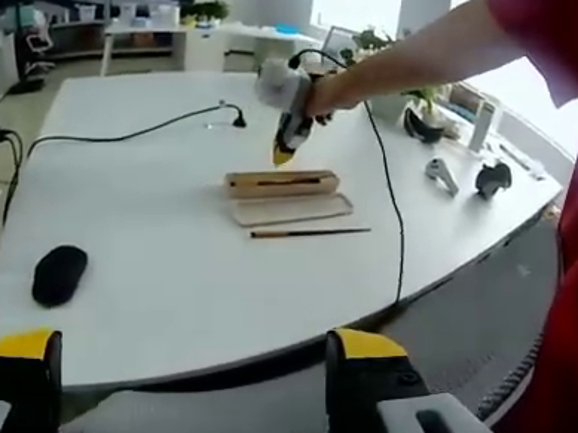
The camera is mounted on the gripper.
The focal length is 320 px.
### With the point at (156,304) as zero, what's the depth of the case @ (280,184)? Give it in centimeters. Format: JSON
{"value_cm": 24.6}

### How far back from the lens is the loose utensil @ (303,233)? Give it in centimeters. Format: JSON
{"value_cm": 53.2}

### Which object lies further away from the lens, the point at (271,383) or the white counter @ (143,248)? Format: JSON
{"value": "white counter @ (143,248)"}

